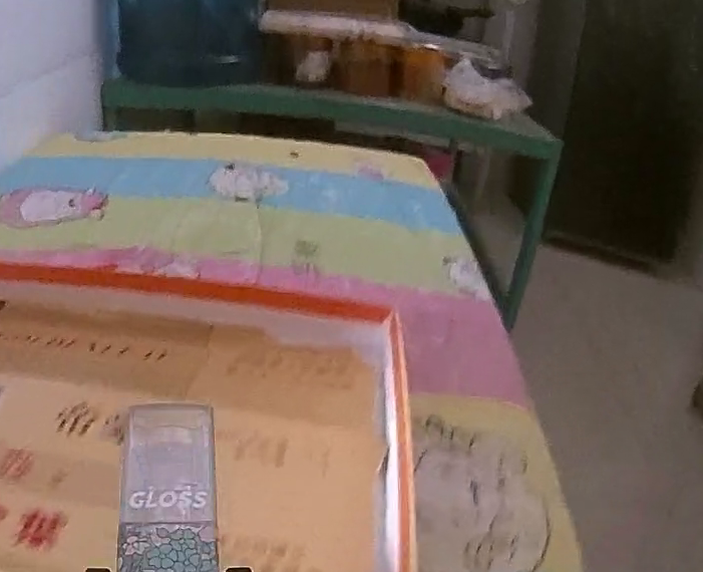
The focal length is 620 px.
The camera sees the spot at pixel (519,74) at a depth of 2.14 metres.
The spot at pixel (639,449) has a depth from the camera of 1.25 metres.
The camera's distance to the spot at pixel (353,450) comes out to 0.31 metres.
